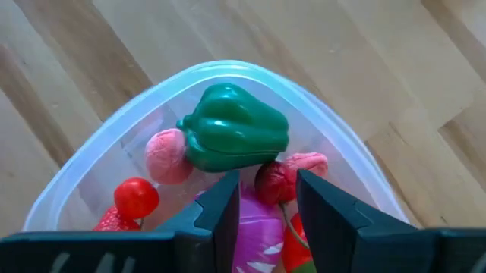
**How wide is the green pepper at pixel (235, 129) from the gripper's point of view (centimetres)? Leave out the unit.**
5.1

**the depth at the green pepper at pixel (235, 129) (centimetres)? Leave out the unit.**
11.7

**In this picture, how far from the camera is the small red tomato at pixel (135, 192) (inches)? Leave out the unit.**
5.5

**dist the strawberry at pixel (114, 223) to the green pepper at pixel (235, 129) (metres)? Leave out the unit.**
0.092

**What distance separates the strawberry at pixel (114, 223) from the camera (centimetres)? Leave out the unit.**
14.1

